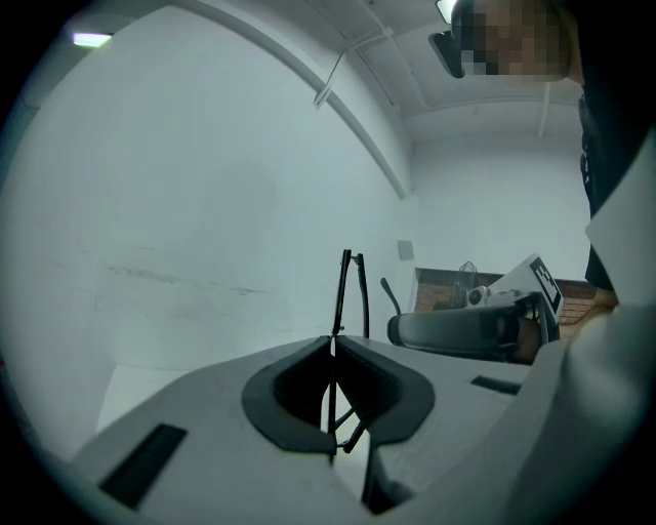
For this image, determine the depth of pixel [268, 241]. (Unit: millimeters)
529
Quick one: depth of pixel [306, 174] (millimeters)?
632
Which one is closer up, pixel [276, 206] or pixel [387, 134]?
pixel [276, 206]
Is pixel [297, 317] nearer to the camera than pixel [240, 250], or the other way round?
pixel [240, 250]
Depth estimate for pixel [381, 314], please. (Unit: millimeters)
1313
